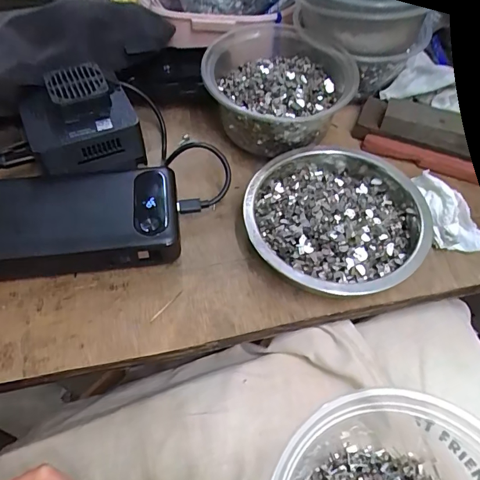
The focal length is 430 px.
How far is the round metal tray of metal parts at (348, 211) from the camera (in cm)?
30.2
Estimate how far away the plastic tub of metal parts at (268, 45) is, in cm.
35.1
